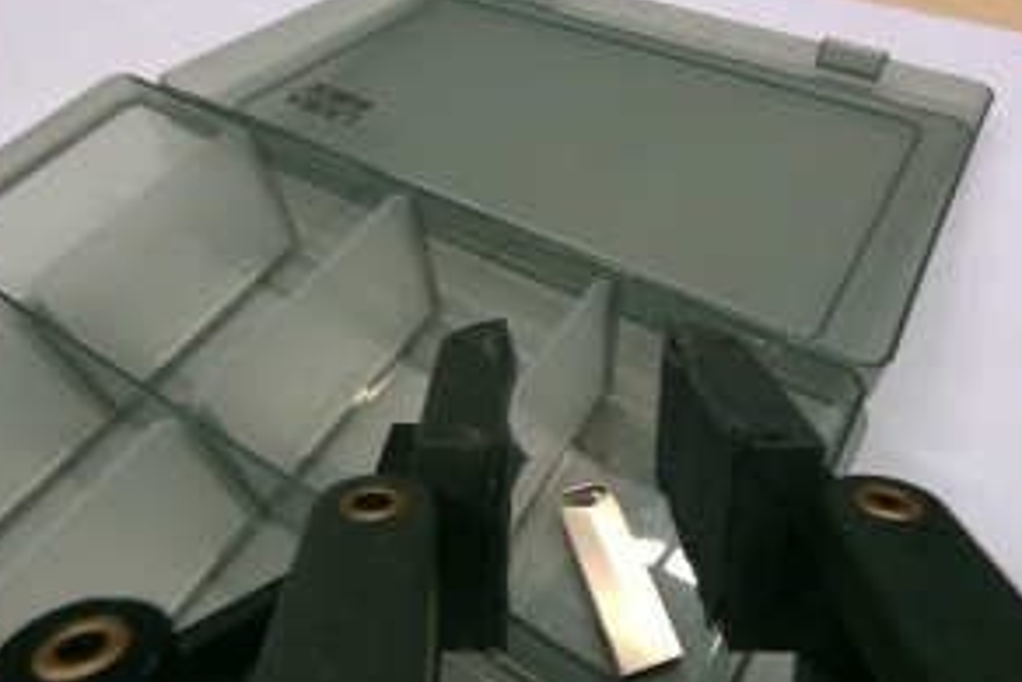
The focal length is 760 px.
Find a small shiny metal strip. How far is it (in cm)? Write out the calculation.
Location: (621, 589)
Endpoints: (584, 488), (652, 665)
Span in pixels = √((652 − 584)² + (665 − 488)²) = 190 px
Real span ≈ 3.6 cm
Distance from the camera = focal length × real span / span in pixels = 760 × 3.6 / 190 = 14.4 cm
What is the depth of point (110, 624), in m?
0.058
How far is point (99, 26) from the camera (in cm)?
29.4
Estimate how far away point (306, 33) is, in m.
0.250
